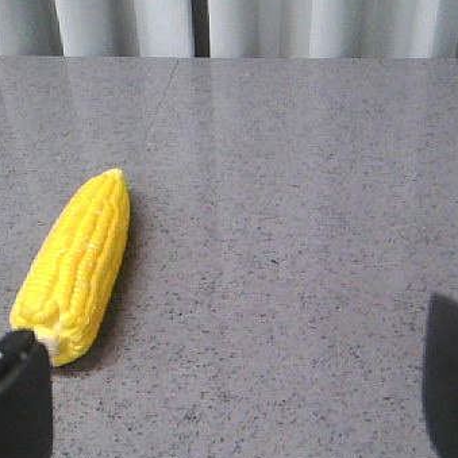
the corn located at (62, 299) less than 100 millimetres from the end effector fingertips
no

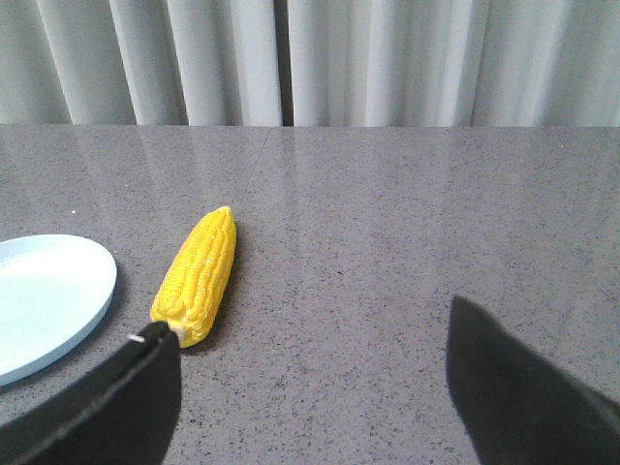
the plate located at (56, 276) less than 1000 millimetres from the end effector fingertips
yes

